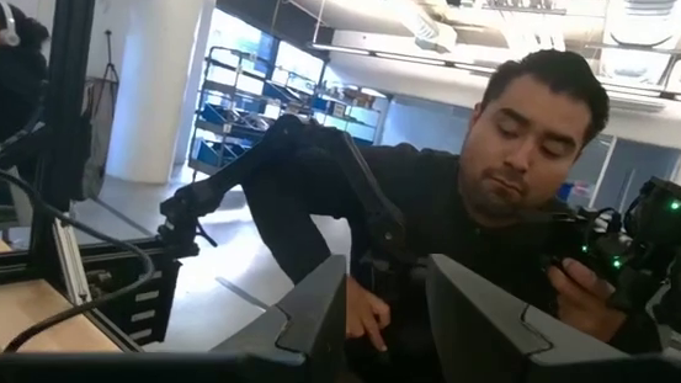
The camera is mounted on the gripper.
(1) From where this photo was taken, how far away is the point at (341,102)?
A. 10.0 m
B. 18.3 m
C. 5.5 m
Solution: C
(2) I wonder if the point at (595,54) is further away from the camera than the point at (138,331).
A. No
B. Yes
Solution: B
(3) From the camera's point of view, which is nearer: the point at (668,43) or the point at (675,89)?
A. the point at (675,89)
B. the point at (668,43)
Solution: B
(4) Are the camera and the point at (299,315) separated by more than 0.05 m?
A. Yes
B. No
Solution: A
(5) At what distance from the camera does the point at (679,92) appear?
A. 5.6 m
B. 8.0 m
C. 3.9 m
Solution: C
(6) Give me the direct distance from the point at (138,331) to the point at (675,89).
A. 2.5 m
B. 5.0 m
Solution: B
